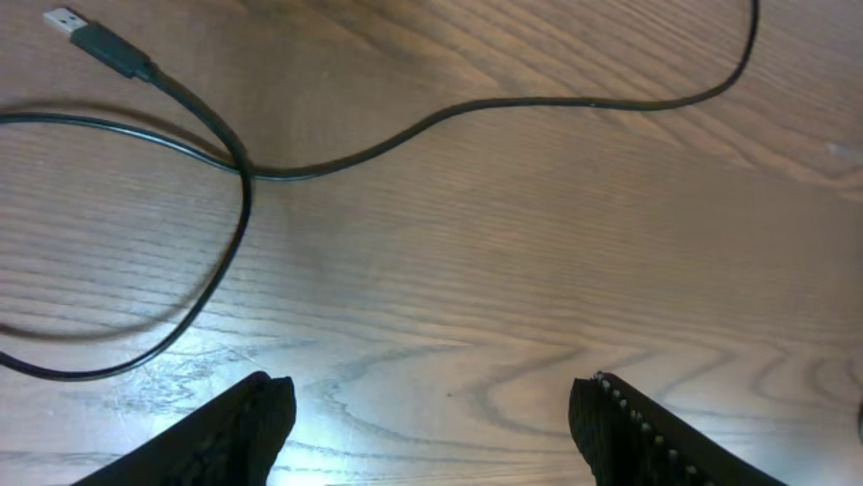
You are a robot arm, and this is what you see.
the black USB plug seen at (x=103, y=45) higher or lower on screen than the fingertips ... Higher
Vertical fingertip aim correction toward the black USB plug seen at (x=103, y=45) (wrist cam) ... Up
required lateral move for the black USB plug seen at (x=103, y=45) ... Left
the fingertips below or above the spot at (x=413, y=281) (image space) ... Below
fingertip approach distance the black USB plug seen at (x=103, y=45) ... 0.162 meters
